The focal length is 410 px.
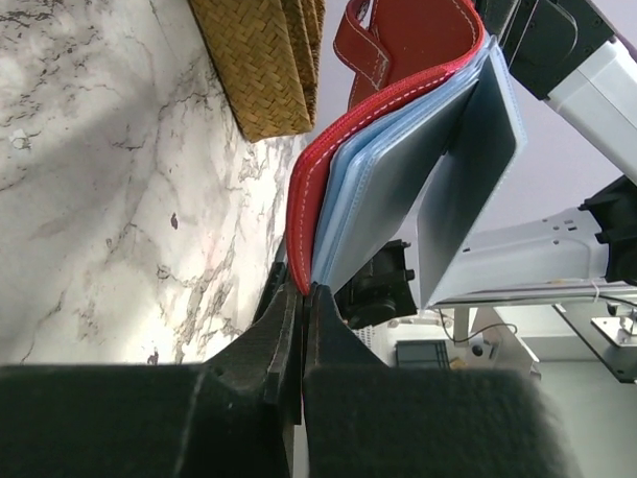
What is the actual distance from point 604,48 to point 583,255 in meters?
0.20

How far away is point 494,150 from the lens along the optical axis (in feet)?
0.37

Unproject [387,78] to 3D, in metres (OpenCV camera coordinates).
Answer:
(0.030, -0.070, 0.178)

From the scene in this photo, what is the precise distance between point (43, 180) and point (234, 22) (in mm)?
187

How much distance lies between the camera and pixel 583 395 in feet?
9.69

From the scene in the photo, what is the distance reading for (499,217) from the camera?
0.75 metres

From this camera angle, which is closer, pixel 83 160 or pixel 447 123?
pixel 447 123

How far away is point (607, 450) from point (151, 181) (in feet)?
11.36

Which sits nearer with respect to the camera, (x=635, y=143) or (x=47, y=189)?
(x=47, y=189)

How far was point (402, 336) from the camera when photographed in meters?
3.10

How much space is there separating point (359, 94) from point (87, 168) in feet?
0.42

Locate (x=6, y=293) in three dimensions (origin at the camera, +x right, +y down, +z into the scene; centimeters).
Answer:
(-10.3, 1.8, 13.5)

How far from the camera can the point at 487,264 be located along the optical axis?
0.42 meters

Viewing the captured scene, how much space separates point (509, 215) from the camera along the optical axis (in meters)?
0.74

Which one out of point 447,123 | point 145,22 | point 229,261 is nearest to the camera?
point 447,123

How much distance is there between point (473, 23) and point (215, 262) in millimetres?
228

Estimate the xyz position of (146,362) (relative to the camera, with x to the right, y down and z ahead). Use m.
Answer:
(-0.088, 0.063, 0.209)

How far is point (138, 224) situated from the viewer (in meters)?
0.21

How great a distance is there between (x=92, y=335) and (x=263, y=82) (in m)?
0.23

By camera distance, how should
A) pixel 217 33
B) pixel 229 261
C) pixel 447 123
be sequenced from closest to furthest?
pixel 447 123
pixel 217 33
pixel 229 261

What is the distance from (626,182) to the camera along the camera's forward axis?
38.4cm

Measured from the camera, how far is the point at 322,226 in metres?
0.11

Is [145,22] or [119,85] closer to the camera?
[119,85]
